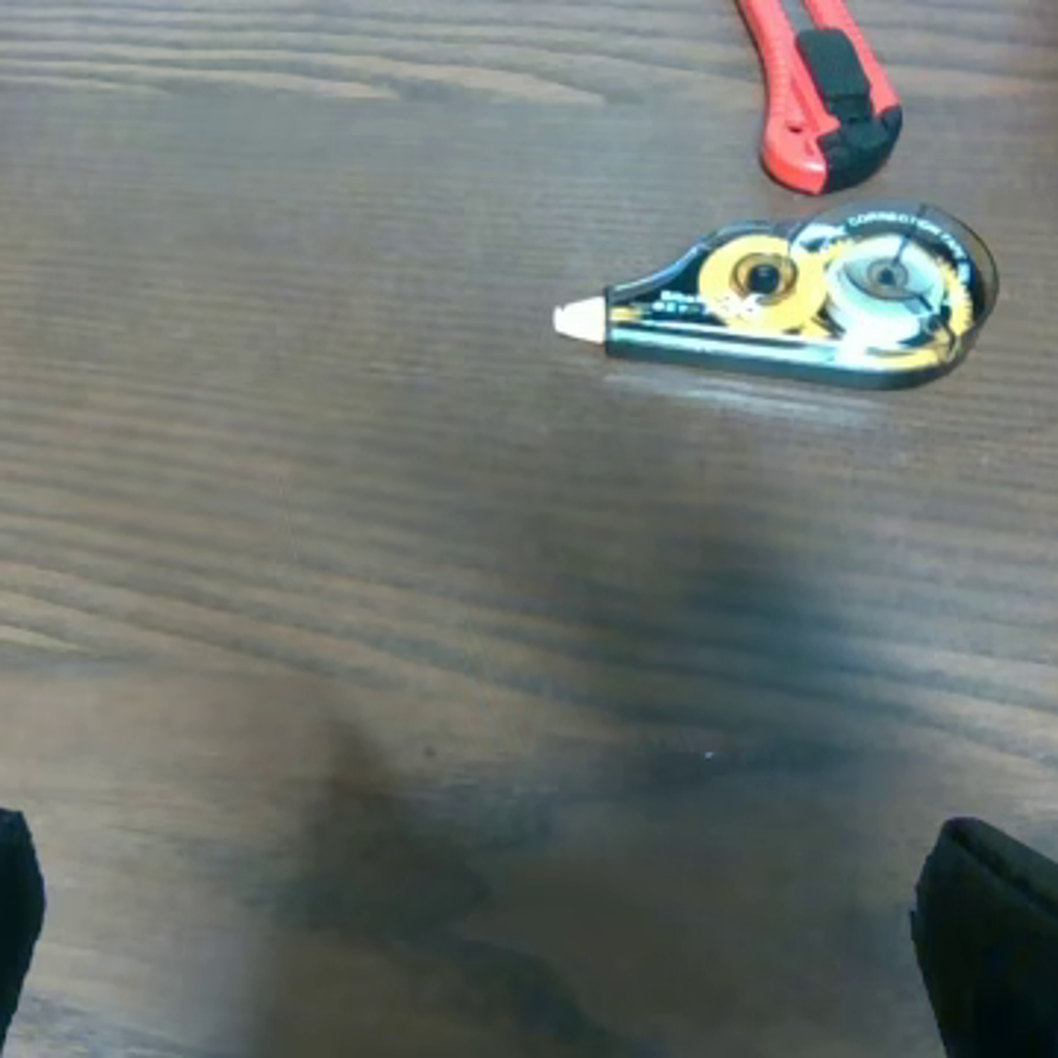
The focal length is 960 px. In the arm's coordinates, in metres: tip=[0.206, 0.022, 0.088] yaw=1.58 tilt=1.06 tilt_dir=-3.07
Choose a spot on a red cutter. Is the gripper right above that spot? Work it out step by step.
Red cutter: pixel (833, 107)
Spot straight below the gripper: (528, 1010)
Offset right in the picture ≈ 0.095 m
Offset up in the picture ≈ 0.228 m
Picture right, in the arm's axes = (cos(yaw), sin(yaw)) = (cos(1.58), sin(1.58)) = (-0.009, 1.000)
Picture up, in the arm's axes = (-sin(yaw), cos(yaw)) = (-1.000, -0.009)
Move = offset right × picture right + offset up × picture up = 0.095 × (-0.009, 1.000) + 0.228 × (-1.000, -0.009) = (-0.229, 0.093) m
Target = tip + move = (0.206, 0.022) + (-0.229, 0.093) = (-0.023, 0.115) m
Distance to move = √((-0.229)² + 0.093²) = 0.247 m
Lined up (within 0.02 m)? 0.247 ≥ 0.02, so no
